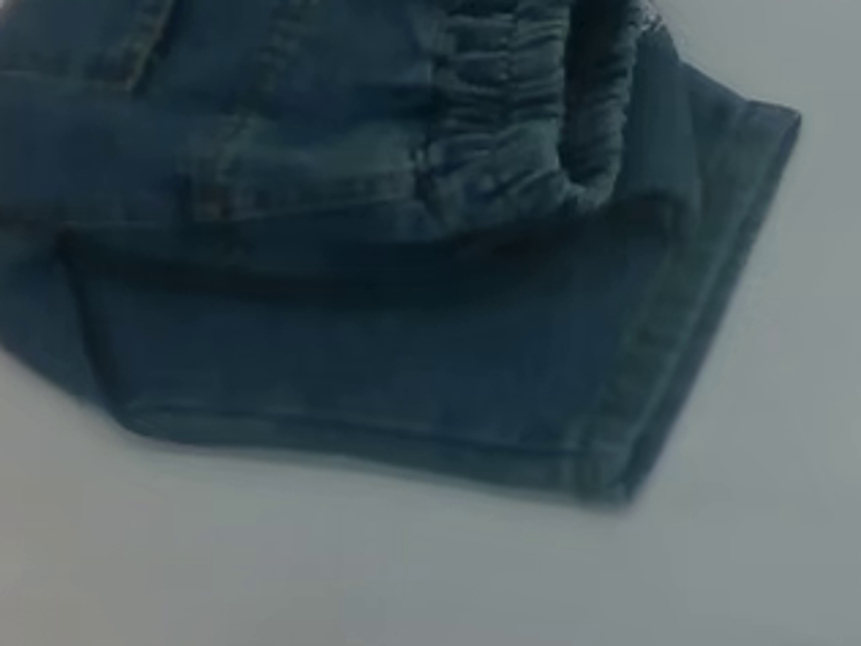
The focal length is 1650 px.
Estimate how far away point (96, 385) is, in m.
0.538
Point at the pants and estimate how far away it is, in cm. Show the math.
Position in the image: (276, 279)
Edges: (9, 0), (726, 305)
Span in pixels = sqrt((726 - 9)**2 + (305 - 0)**2) = 779 px
True span ~ 28.0 cm
Depth = focal length * true span / span in pixels = 1650 * 28.0 / 779 = 59.3 cm
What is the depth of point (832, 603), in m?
0.498
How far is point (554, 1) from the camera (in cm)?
55.4
